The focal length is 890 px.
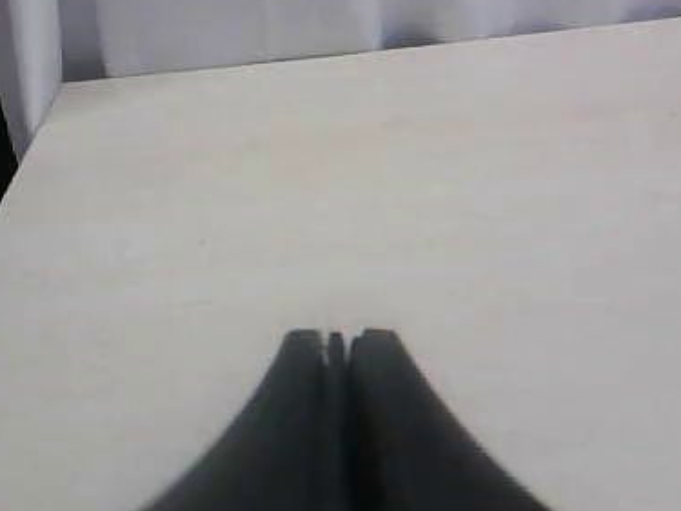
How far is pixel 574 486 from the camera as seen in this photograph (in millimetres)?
345

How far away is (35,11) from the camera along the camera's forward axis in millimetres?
611

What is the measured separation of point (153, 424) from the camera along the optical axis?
0.394 meters

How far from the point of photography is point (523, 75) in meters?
0.619

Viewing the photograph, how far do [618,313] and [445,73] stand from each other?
27.2 cm

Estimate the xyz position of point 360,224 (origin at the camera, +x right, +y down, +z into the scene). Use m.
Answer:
(0.011, -0.017, 0.496)

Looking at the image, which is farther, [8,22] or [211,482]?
[8,22]

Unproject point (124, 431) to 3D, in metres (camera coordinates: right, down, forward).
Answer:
(-0.092, 0.075, 0.392)

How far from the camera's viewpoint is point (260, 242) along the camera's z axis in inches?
19.37

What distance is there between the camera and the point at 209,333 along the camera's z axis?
43.7cm

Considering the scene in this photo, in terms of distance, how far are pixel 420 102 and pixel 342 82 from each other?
68 millimetres

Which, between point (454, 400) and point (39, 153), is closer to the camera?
point (454, 400)

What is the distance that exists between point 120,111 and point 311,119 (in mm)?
143

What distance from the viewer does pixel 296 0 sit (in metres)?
0.644

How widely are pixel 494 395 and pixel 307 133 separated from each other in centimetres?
25.8

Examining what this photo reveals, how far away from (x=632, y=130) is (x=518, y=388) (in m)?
0.233

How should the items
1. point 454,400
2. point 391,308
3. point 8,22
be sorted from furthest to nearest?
1. point 8,22
2. point 391,308
3. point 454,400

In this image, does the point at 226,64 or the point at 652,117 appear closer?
the point at 652,117

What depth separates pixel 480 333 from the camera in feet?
1.367

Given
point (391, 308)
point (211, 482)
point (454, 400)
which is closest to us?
point (211, 482)

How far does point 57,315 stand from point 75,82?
28.4 cm

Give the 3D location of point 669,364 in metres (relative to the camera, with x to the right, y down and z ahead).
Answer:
(0.142, 0.047, 0.390)

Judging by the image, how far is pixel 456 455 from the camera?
0.087m
